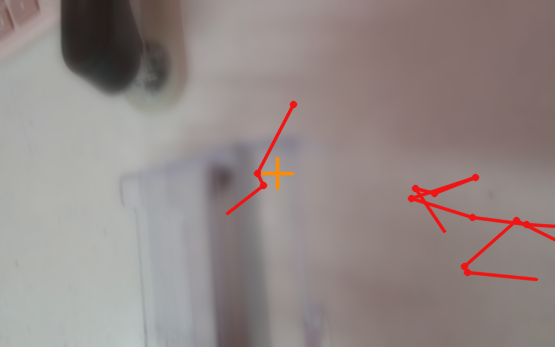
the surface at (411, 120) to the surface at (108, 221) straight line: 6.4 inches
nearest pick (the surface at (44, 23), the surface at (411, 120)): The surface at (411, 120)
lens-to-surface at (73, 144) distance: 9.0 inches
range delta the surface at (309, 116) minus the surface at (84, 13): 1.6 inches
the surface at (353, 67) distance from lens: 7.5 inches
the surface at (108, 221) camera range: 8.8 inches
